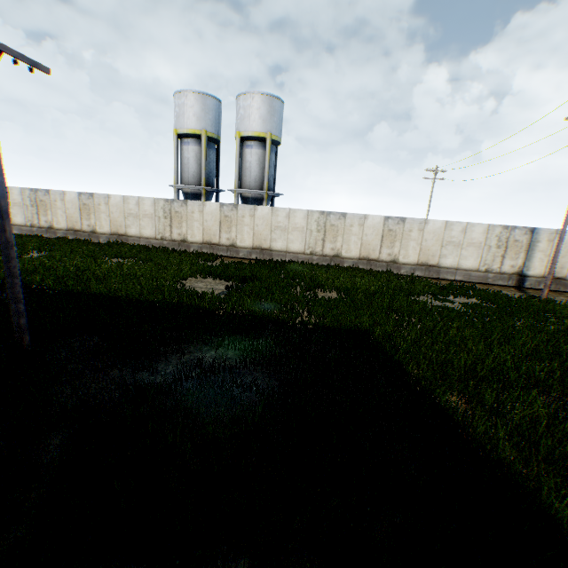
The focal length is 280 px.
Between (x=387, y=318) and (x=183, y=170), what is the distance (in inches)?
927

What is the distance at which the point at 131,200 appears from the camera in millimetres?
20547

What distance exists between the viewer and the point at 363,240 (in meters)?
18.6

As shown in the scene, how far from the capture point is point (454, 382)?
239 inches

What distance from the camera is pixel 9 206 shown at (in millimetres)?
5270

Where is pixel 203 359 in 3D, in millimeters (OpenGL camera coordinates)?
(-1881, -1777, -6652)

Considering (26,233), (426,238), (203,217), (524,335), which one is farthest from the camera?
(26,233)

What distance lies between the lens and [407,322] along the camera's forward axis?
930cm

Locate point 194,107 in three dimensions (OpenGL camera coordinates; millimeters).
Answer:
(-7508, 14829, -23906)

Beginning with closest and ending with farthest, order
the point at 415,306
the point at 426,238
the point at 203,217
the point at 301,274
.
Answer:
the point at 415,306 → the point at 301,274 → the point at 426,238 → the point at 203,217

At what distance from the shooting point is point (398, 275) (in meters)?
18.2

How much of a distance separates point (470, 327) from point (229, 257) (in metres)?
15.4

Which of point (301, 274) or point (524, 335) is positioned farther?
point (301, 274)

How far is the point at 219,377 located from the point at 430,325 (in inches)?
261

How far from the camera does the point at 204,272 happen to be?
45.5 ft

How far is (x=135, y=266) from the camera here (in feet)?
44.8

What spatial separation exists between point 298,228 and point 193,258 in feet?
23.2

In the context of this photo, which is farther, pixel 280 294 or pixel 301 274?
pixel 301 274

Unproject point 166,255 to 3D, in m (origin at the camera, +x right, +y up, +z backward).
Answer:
(-7.36, 1.81, -17.78)

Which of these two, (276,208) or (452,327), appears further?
(276,208)

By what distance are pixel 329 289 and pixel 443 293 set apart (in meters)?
5.98

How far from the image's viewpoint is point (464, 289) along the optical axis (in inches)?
600

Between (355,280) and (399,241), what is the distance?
22.7 feet
